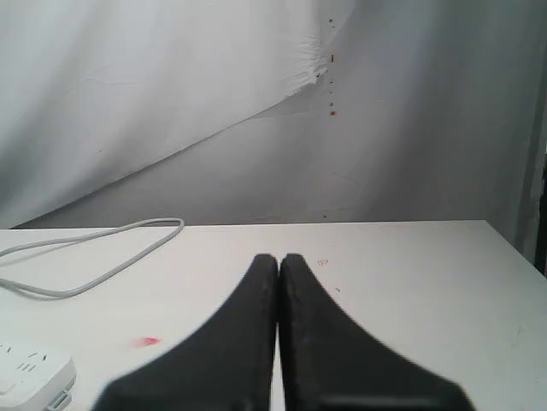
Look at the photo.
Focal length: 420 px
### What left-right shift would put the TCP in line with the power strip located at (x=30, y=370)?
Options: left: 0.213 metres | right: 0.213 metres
left: 0.213 metres

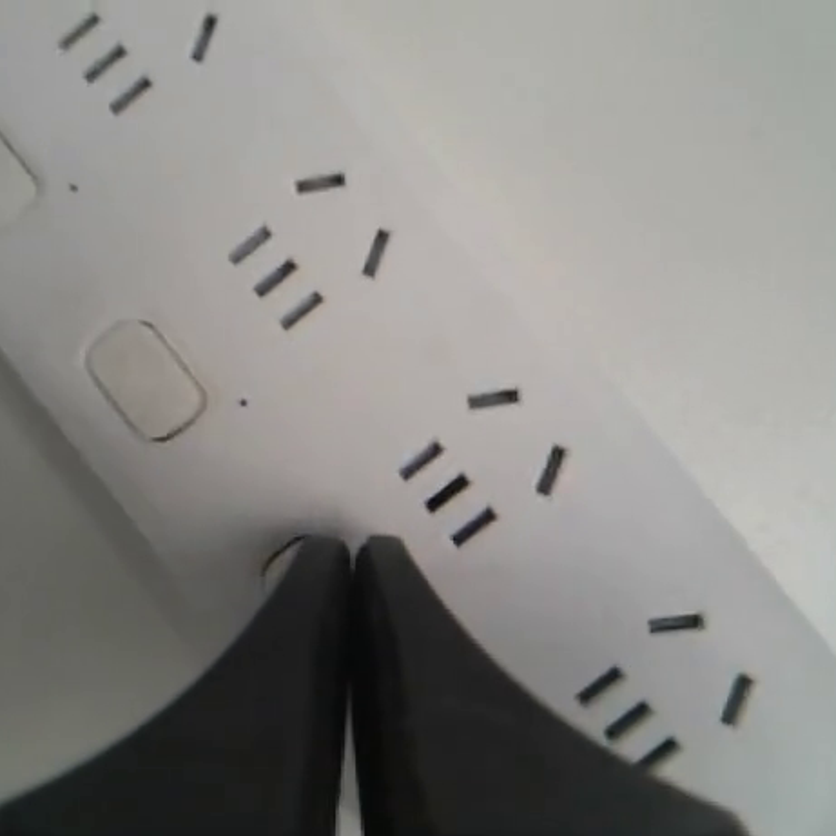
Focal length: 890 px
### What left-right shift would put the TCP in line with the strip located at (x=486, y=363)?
right: 0.020 metres

